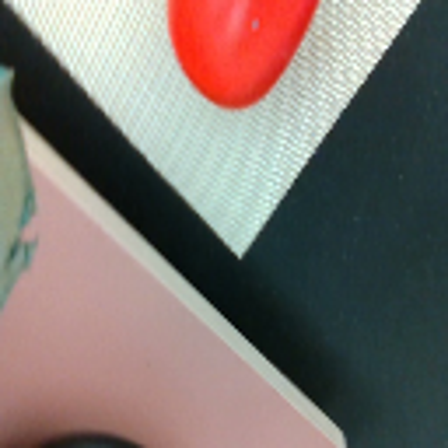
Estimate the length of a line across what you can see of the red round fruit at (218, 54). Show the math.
Real size ≈ 3.8 cm
Opposite edges: (176, 54), (292, 54)
Size in the image = 292 − 176 = 116 px
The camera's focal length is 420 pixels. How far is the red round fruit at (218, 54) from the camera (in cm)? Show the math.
Depth = focal length × real size / size in the image = 420 × 3.8 / 116 = 13.8 cm
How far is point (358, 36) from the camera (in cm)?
16.7
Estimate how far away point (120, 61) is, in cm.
17.4
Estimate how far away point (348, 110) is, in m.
0.18
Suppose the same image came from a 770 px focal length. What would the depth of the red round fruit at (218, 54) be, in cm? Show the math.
Depth = focal length × real size / size in the image = 770 × 3.8 / 116 = 25.2 cm
